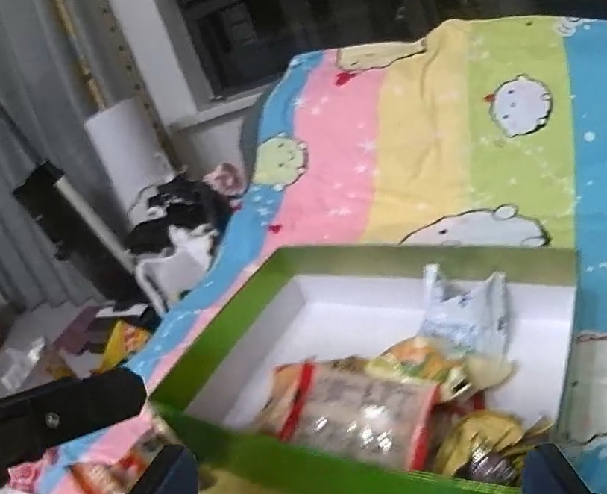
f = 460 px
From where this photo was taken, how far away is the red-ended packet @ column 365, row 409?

255 mm

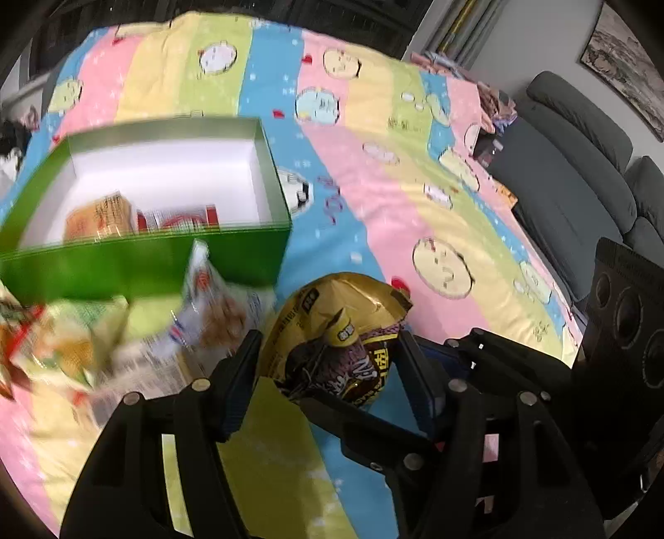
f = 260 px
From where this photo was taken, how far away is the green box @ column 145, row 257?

129 mm

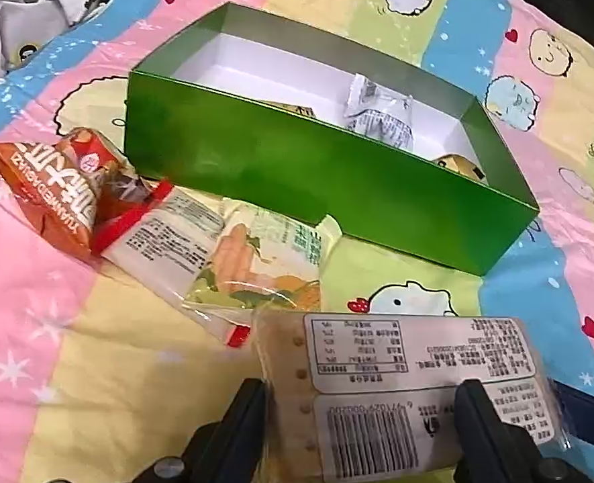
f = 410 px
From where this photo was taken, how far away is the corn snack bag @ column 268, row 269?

201 mm

